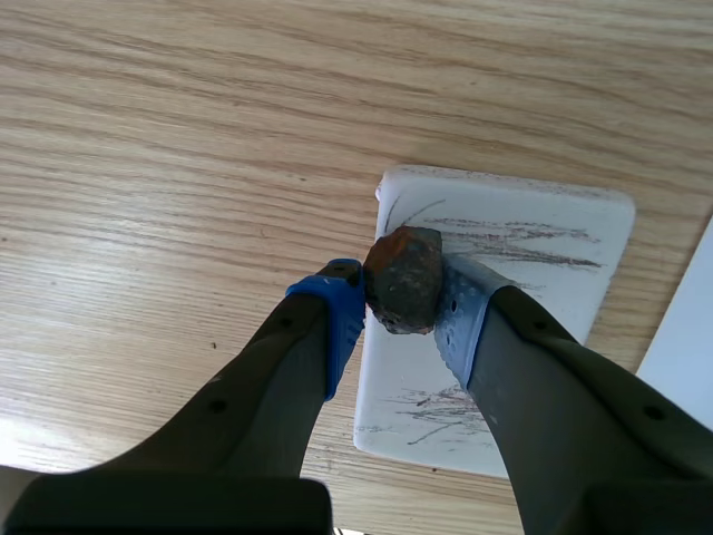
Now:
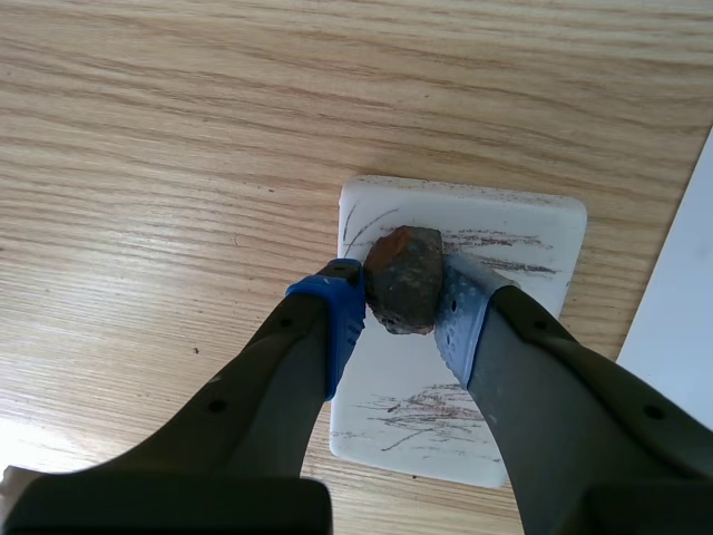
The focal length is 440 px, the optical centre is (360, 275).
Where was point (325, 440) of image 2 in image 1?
[346, 435]
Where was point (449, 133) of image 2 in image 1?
[494, 122]
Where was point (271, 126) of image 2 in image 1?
[307, 112]
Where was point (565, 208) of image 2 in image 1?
[612, 201]
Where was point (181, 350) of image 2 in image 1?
[197, 345]
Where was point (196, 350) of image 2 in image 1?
[214, 345]
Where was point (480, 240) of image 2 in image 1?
[526, 233]
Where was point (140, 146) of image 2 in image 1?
[163, 131]
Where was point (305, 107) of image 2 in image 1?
[345, 92]
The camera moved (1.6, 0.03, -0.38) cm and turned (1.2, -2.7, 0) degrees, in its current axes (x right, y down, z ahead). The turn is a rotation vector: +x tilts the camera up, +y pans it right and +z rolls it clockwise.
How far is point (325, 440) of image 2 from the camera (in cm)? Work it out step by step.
In image 1: (346, 435)
Lens distortion: small
Corrected for the turn = (346, 435) rotated by (-1.2, 2.7, 0) degrees = (367, 445)
Shift in x = 367 - 325 = 42 px
Pixels from centre = 367 - 360 = 7 px
Depth = (focal length × move right - pixels from centre × move ahead) / shift = (440 × 1.6 - 7 × (-0.38)) / 42 = (704 - (-2.66)) / 42 = 706.66 / 42 = 16.8 cm
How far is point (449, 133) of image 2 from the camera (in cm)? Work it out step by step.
In image 1: (494, 122)
Lens distortion: small
Corrected for the turn = (494, 122) rotated by (-1.2, 2.7, 0) degrees = (516, 130)
Shift in x = 516 - 449 = 67 px
Pixels from centre = 516 - 360 = 156 px
Depth = (focal length × move right - pixels from centre × move ahead) / shift = (440 × 1.6 - 156 × (-0.38)) / 67 = (704 - (-59.28)) / 67 = 763.28 / 67 = 11.4 cm
